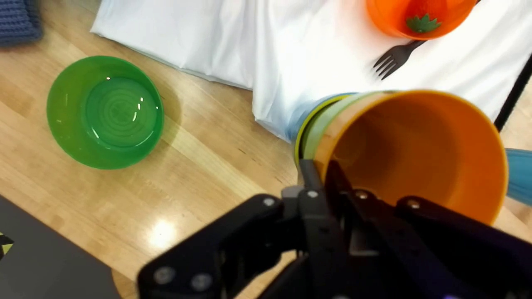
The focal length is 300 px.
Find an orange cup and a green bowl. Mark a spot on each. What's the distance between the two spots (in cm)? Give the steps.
Orange cup: pixel (412, 142), depth ≈ 21.0 cm
Green bowl: pixel (104, 107), depth ≈ 36.5 cm
Gap in the image plane ≈ 29.8 cm
Depth gap = 36.5 − 21.0 = 15.5 cm
Total distance = √(gap in the image plane² + depth gap²) = √(29.8² + 15.5²) = 33.6 cm
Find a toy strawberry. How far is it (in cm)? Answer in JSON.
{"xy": [431, 15], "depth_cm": 33.5}
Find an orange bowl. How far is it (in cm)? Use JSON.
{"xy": [392, 20], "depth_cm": 35.6}
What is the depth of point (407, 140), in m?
0.21
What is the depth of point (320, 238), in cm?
9.2
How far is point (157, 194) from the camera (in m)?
0.39
